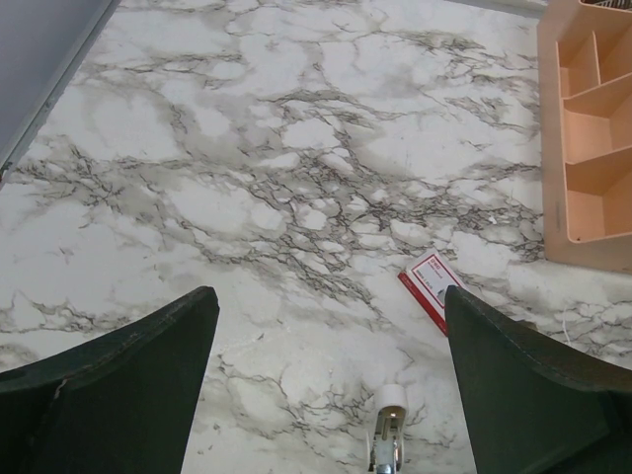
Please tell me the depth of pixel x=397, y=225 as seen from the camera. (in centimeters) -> The camera is 39.9 cm from pixel x=397, y=225.
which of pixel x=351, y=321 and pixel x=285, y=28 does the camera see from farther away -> I'd go with pixel x=285, y=28.
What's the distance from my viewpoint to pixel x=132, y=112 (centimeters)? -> Estimated at 45.7 cm.
